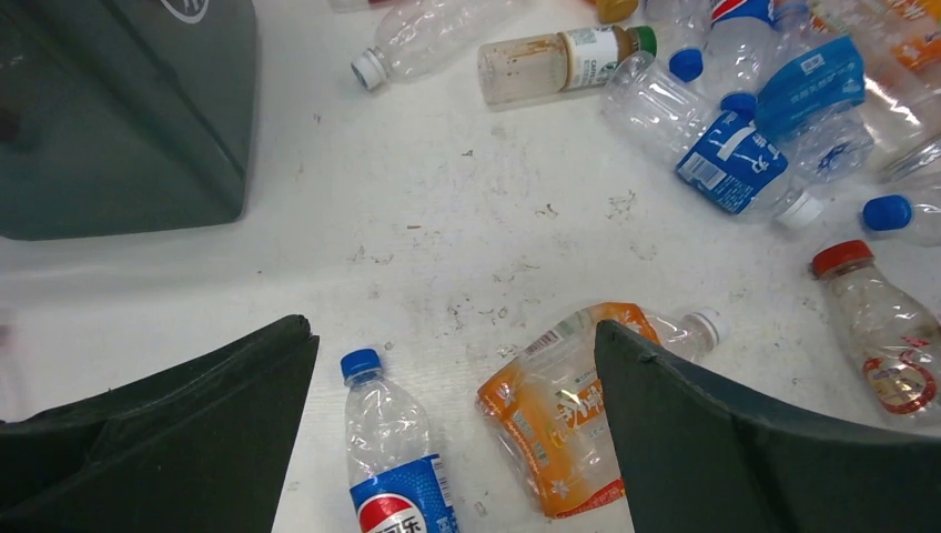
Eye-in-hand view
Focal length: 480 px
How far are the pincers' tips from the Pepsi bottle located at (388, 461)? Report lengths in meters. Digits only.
0.219
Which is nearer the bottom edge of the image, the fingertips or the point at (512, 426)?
the point at (512, 426)
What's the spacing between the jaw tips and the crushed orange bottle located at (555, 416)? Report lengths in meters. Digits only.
0.199
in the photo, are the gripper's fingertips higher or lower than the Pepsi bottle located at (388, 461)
higher
